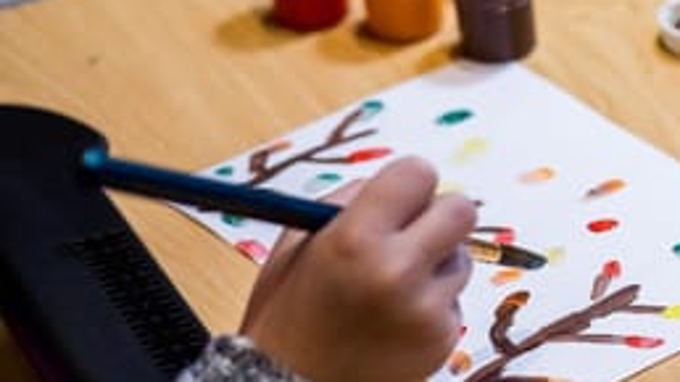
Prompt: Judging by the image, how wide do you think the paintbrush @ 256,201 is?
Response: Roughly 0.4 inches.

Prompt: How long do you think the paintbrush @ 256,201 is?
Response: Roughly 6.3 inches.

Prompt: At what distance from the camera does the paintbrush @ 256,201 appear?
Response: Roughly 35.5 inches.

